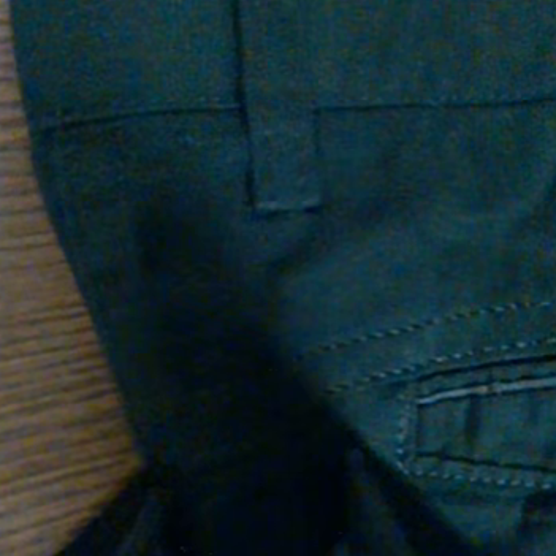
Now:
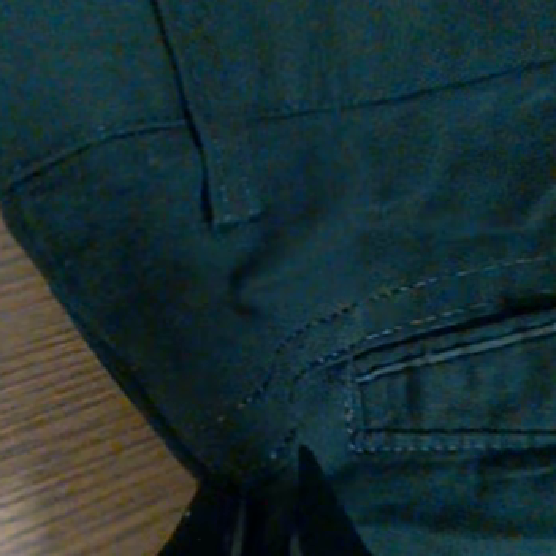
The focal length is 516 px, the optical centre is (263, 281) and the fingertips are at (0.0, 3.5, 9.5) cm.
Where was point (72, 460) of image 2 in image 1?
[75, 453]
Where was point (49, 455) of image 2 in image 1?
[50, 445]
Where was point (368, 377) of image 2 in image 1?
[428, 400]
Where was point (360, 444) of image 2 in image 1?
[408, 465]
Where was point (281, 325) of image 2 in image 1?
[328, 329]
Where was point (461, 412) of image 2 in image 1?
[517, 447]
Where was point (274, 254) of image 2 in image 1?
[327, 251]
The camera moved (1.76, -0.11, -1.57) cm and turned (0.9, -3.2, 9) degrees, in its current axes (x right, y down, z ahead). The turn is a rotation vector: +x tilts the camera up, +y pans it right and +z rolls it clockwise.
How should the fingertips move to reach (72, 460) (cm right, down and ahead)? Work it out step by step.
Same point in image 1: (75, 453)
Lens distortion: small
Without the rotation = (75, 453) rotated by (-0.9, 3.2, -9) degrees = (135, 484)
Parallax in x = 135 - 72 = 63 px
Pixels from centre = 135 - 263 = -128 px
Depth = (focal length × move right - pixels from centre × move ahead) / parallax = (516 × 1.76 - (-128) × (-1.57)) / 63 = (908.16 - 200.96) / 63 = 707.2 / 63 = 11.2 cm
Right of the camera = (x - centre x) × depth / focal length = (72 - 263) × 11.2 / 516 = -4.1 cm
Down from the camera = (y - centre y) × depth / focal length = (460 - 281) × 11.2 / 516 = 3.9 cm
Offset = (right, down, depth) - fingertips = (-4.1, 3.9, 11.2) - (0.0, 3.5, 9.5) = (-4.1, 0.4, 1.7) cm
Would closing now pinch that exact spot? maybe
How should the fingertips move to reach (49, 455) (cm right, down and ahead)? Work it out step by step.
Same point in image 1: (50, 445)
Lens distortion: small
Without the rotation = (50, 445) rotated by (-0.9, 3.2, -9) degrees = (110, 479)
Parallax in x = 110 - 49 = 61 px
Pixels from centre = 110 - 263 = -153 px
Depth = (focal length × move right - pixels from centre × move ahead) / parallax = (516 × 1.76 - (-153) × (-1.57)) / 61 = (908.16 - 240.21) / 61 = 667.95 / 61 = 11.0 cm
Right of the camera = (x - centre x) × depth / focal length = (49 - 263) × 11.0 / 516 = -4.6 cm
Down from the camera = (y - centre y) × depth / focal length = (455 - 281) × 11.0 / 516 = 3.7 cm
Offset = (right, down, depth) - fingertips = (-4.6, 3.7, 11.0) - (0.0, 3.5, 9.5) = (-4.6, 0.2, 1.5) cm
Would closing now pinch that exact spot? maybe
